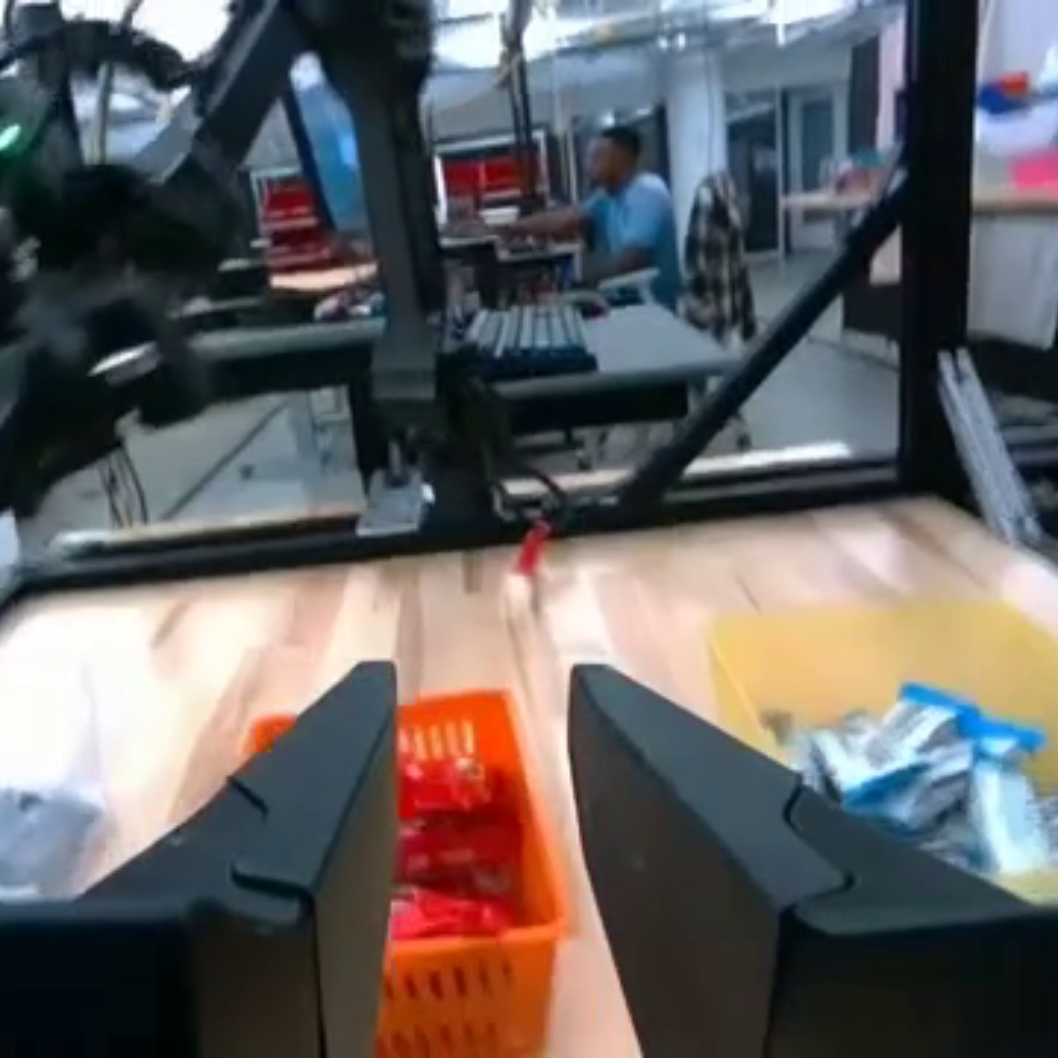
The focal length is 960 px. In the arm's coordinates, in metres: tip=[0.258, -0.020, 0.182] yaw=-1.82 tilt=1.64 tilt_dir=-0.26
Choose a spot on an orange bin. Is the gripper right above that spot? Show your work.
Orange bin: pixel (486, 965)
Where the gripper would land: below the picture
Error right in the picture ≈ -0.002 m
Error up in the picture ≈ 0.130 m
Picture right, in the arm's axes = (cos(yaw), sin(yaw)) = (cos(-1.82), sin(-1.82)) = (-0.247, -0.969)
Picture up, in the arm's axes = (-sin(yaw), cos(yaw)) = (0.969, -0.247)
Move = error right × picture right + error up × picture up = -0.002 × (-0.247, -0.969) + 0.130 × (0.969, -0.247) = (0.126, -0.030) m
Target = tip + move = (0.258, -0.020) + (0.126, -0.030) = (0.384, -0.050) m
Distance to move = √(0.126² + (-0.030)²) = 0.130 m
Lined up (within 0.02 m)? 0.130 ≥ 0.02, so no
